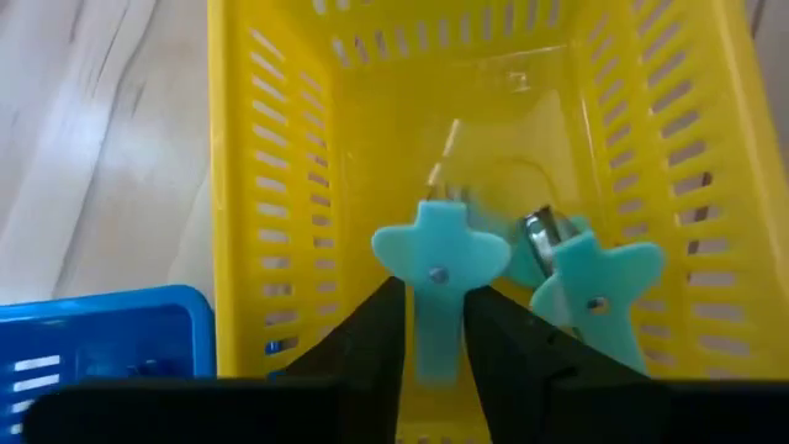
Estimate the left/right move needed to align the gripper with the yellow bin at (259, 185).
Left 4.6 cm
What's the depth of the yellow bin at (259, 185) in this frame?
10.5 cm
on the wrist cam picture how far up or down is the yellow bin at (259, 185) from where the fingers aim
Up 2.9 cm
